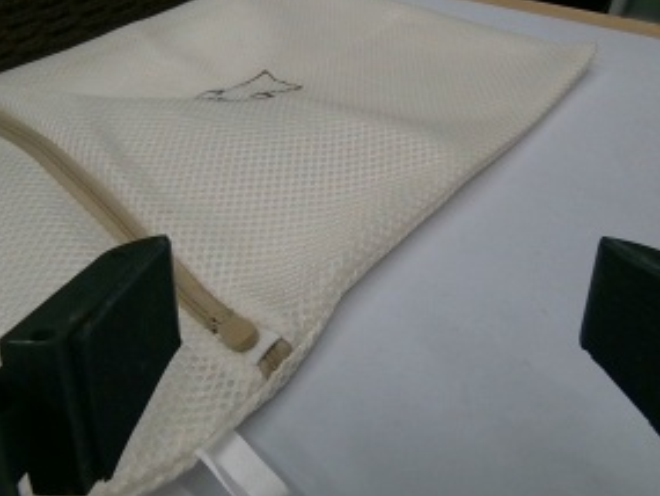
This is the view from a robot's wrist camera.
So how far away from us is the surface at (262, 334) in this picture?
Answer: In camera coordinates, the surface at (262, 334) has a depth of 17.8 cm.
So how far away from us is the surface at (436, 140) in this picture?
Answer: In camera coordinates, the surface at (436, 140) has a depth of 26.1 cm.
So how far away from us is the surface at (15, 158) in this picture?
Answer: In camera coordinates, the surface at (15, 158) has a depth of 25.5 cm.
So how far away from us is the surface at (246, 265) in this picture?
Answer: In camera coordinates, the surface at (246, 265) has a depth of 19.9 cm.
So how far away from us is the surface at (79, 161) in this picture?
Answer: In camera coordinates, the surface at (79, 161) has a depth of 24.7 cm.
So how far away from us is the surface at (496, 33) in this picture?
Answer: In camera coordinates, the surface at (496, 33) has a depth of 35.9 cm.
